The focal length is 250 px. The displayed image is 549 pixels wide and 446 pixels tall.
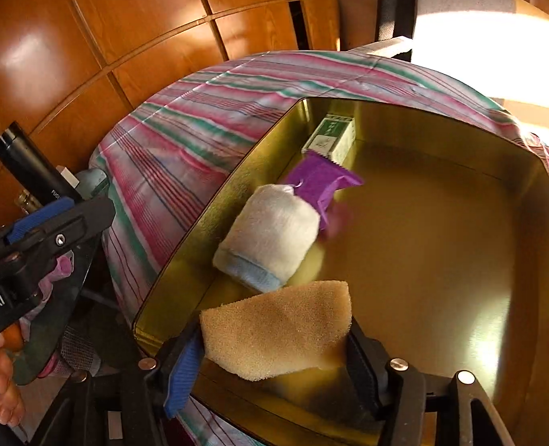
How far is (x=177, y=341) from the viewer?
8.6 centimetres

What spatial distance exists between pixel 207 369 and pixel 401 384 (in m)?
0.135

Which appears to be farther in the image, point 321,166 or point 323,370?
point 321,166

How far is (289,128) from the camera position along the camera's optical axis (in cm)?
23.8

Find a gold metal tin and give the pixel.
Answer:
[538, 290]

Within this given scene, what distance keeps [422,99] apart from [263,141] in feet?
0.925

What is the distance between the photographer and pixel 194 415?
5.10 inches

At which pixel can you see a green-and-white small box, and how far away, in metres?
(331,137), 0.222 metres

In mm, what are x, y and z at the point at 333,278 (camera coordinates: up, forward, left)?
(-40, 171, -42)

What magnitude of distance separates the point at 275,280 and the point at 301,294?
5.3 centimetres

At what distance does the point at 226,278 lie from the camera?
18.6 centimetres

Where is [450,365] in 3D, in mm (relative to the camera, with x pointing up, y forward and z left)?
(-90, 112, -118)

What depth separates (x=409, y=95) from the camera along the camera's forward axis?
1.016ft

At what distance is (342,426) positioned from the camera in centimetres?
10.8

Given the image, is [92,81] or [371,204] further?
[92,81]

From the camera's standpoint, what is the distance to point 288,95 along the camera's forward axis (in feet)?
1.208

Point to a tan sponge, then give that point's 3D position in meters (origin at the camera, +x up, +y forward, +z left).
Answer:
(276, 326), at (-0.042, 0.094, -0.001)

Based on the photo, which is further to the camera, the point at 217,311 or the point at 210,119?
the point at 210,119

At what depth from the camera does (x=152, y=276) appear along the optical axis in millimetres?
206

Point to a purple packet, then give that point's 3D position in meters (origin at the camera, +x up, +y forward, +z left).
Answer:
(321, 183), at (0.030, 0.186, -0.036)

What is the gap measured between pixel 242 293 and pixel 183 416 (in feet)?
0.361

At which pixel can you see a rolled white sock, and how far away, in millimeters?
(268, 236), 153 millimeters
